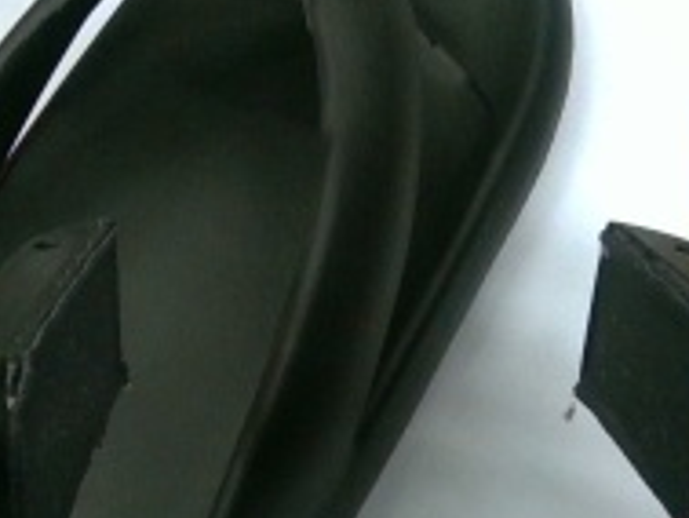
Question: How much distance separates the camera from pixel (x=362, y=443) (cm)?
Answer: About 15.1 cm

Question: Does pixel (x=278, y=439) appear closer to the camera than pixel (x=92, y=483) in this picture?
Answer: Yes

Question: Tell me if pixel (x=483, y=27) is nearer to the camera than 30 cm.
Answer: Yes

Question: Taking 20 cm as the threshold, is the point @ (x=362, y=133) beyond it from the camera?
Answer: No

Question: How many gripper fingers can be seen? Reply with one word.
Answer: Two

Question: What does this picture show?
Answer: A close-up of a dark object with a curved, strap-like band against a pale background, with a gripper finger on either side.

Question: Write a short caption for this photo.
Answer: Dark object with curved band, close up

